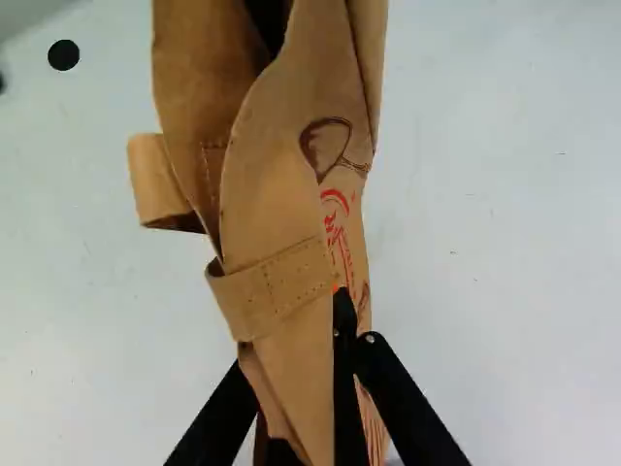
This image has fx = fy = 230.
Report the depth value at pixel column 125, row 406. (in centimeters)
About 50.7 centimeters.

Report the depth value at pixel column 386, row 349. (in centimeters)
About 12.0 centimeters.

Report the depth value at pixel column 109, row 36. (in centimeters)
About 50.5 centimeters.

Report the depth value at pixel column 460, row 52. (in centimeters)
About 57.9 centimeters.

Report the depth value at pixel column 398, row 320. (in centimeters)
About 56.8 centimeters.

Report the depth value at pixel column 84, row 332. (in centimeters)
About 49.8 centimeters.

